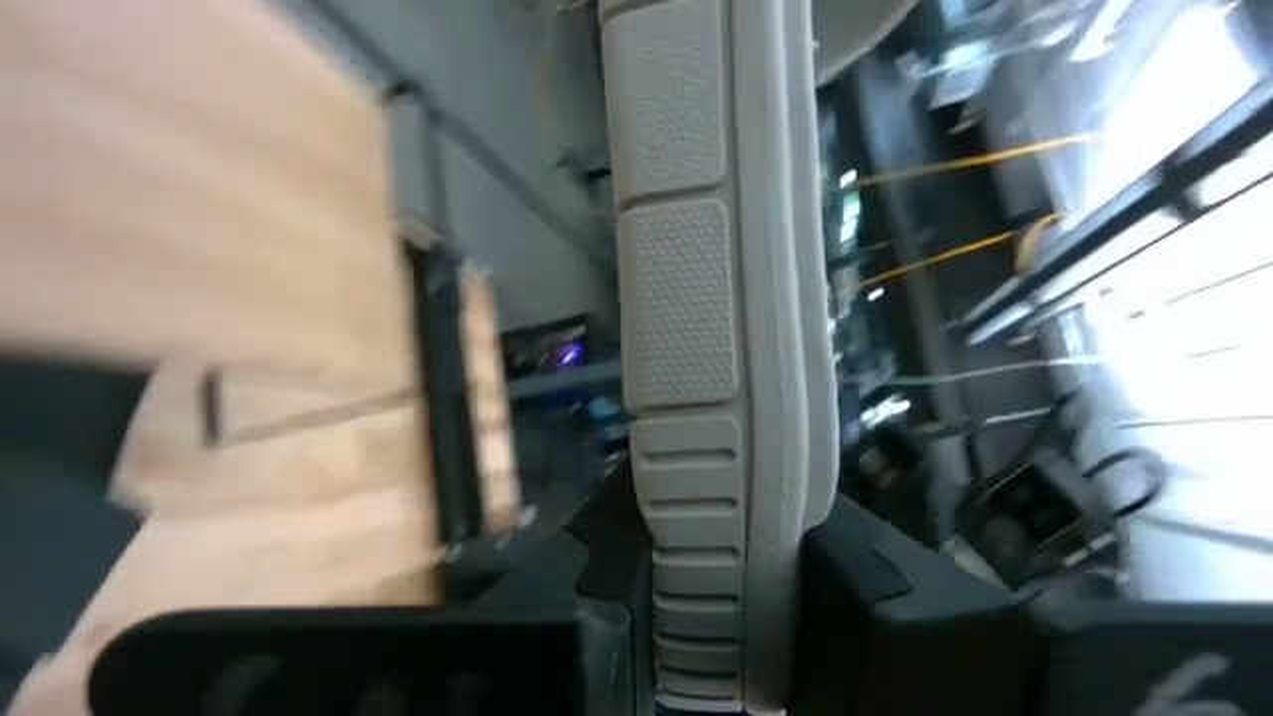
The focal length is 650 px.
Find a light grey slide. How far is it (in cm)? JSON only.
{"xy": [709, 58], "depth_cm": 7.1}
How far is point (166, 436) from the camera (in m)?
0.385
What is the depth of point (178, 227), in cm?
25.0
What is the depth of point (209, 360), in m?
0.252
